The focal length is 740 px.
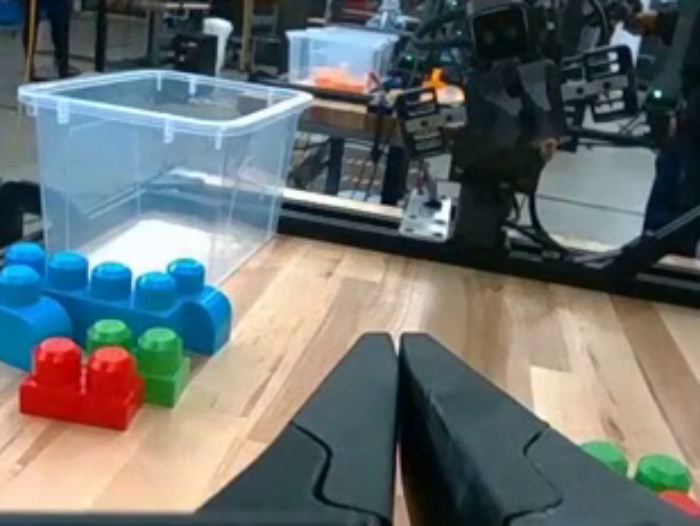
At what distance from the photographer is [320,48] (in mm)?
2204

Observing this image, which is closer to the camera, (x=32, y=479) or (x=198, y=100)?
(x=32, y=479)

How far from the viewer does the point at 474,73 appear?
0.680 m

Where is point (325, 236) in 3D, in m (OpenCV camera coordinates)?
(-0.027, -0.028, 0.784)

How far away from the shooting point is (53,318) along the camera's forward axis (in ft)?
1.507

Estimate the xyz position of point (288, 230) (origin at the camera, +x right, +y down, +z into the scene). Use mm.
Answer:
(-66, -36, 789)

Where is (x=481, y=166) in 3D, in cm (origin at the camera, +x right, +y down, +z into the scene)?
(13.1, -9.7, 73.8)

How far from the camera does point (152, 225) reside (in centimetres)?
57.8

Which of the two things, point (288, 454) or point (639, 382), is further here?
point (639, 382)

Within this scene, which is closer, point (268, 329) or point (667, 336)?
point (268, 329)

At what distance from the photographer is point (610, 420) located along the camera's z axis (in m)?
0.503

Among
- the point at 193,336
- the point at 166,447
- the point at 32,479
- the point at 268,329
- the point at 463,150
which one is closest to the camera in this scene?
the point at 32,479

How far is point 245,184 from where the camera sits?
1.996 ft

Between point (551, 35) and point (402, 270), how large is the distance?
25.8cm

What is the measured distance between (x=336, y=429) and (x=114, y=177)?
0.529 m

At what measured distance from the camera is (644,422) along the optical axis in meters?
0.506

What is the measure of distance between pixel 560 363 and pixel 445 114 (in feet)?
0.885

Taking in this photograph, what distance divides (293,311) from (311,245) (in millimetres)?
171

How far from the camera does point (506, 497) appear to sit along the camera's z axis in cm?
6.2

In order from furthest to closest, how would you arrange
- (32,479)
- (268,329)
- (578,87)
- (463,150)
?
(463,150)
(578,87)
(268,329)
(32,479)

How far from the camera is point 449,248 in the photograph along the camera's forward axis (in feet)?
2.511

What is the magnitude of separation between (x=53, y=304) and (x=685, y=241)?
1.893 feet

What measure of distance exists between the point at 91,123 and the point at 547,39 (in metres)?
0.394
